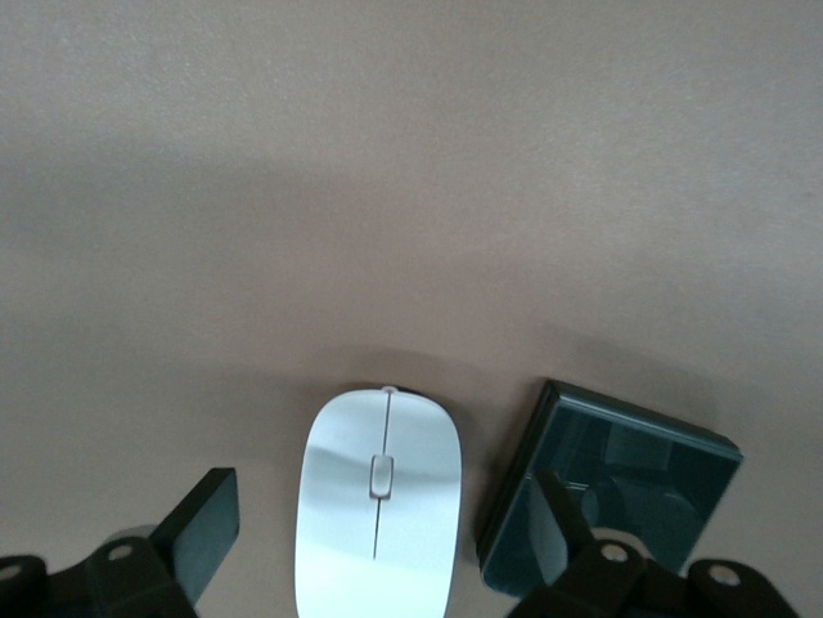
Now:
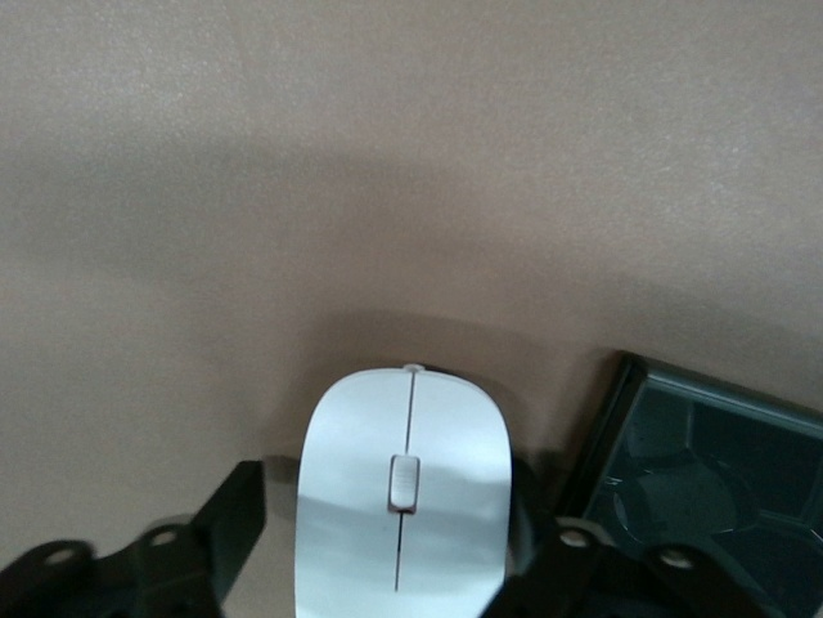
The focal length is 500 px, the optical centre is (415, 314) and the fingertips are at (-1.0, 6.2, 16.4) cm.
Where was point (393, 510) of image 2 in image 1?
[373, 497]
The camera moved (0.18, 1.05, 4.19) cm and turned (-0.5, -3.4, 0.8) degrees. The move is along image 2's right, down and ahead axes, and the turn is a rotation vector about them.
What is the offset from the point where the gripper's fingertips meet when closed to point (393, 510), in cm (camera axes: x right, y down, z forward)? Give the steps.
Match in image 1: (373, 497)
Lens distortion: small
Without the rotation = (373, 497) rotated by (0.5, 3.4, -0.8) degrees = (405, 492)
Parallax in y = 492 - 510 = -18 px
Pixels from centre = 492 - 314 = 178 px
Depth = (focal length * move down - pixels from centre * move ahead) / parallax = (500 * 1.05 - 178 * 4.19) / (-18) = (525 - 745.82) / (-18) = -220.82 / (-18) = 12.3 cm
Right of the camera = (x - centre x) * depth / focal length = (393 - 415) * 12.3 / 500 = -0.5 cm
Down from the camera = (y - centre y) * depth / focal length = (510 - 314) * 12.3 / 500 = 4.8 cm
From the fingertips = (right, down, depth) - fingertips = (-0.5, 4.8, 12.3) - (-1.0, 6.2, 16.4) = (0.5, -1.4, -4.1) cm
Would the fingertips close on that exact spot? maybe
